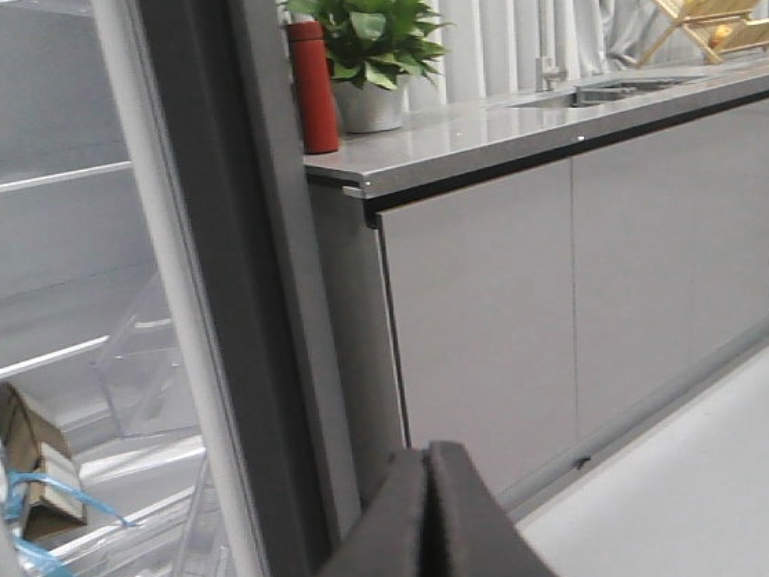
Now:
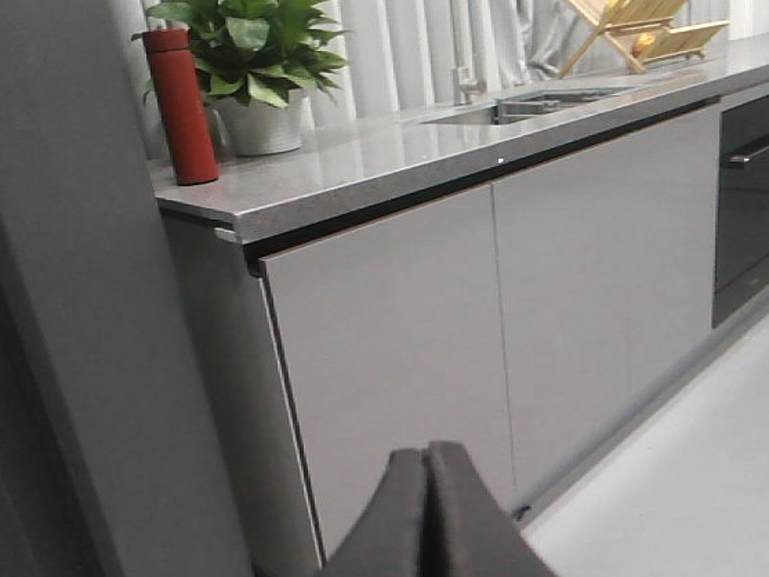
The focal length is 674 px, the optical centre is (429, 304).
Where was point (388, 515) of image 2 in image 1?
on the gripper
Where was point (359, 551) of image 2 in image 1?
on the gripper
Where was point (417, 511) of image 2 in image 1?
on the gripper
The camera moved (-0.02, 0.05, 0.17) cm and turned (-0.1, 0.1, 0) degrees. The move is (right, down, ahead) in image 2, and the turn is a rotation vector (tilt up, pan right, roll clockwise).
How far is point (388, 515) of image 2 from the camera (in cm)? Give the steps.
Match in image 1: it moves with the camera, so can't triangulate
Estimated depth ≈ 8.8 cm
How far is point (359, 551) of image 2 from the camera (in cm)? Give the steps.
Match in image 1: it moves with the camera, so can't triangulate
Estimated depth ≈ 8.1 cm
